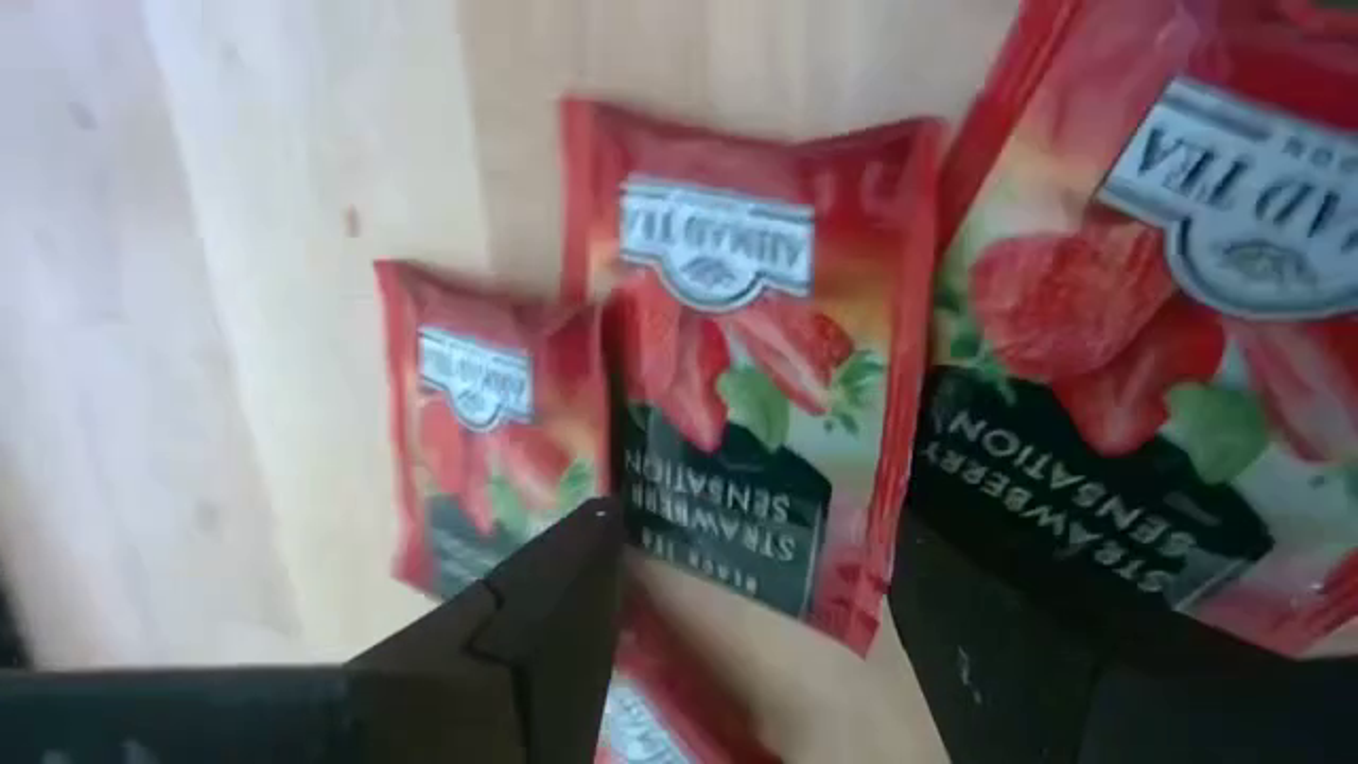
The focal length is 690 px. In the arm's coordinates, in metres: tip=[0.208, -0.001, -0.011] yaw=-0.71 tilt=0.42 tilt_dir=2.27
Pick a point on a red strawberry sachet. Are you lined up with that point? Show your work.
Red strawberry sachet: pixel (756, 363)
Spot straight below the gripper: (748, 510)
Error right in the picture ~ 0.003 m
Error up in the picture ~ 0.027 m
Picture right, in the arm's axes = (cos(yaw), sin(yaw)) = (cos(-0.71), sin(-0.71)) = (0.758, -0.652)
Picture up, in the arm's axes = (-sin(yaw), cos(yaw)) = (0.652, 0.758)
Move = error right * picture right + error up * picture up = 0.003 * (0.758, -0.652) + 0.027 * (0.652, 0.758) = (0.020, 0.019) m
Goal = tip + move = (0.208, -0.001) + (0.020, 0.019) = (0.228, 0.018) m
Distance to move = sqrt(0.020**2 + 0.019**2) = 0.028 m
Lined up (within 0.02 m)? 0.028 >= 0.02, so no
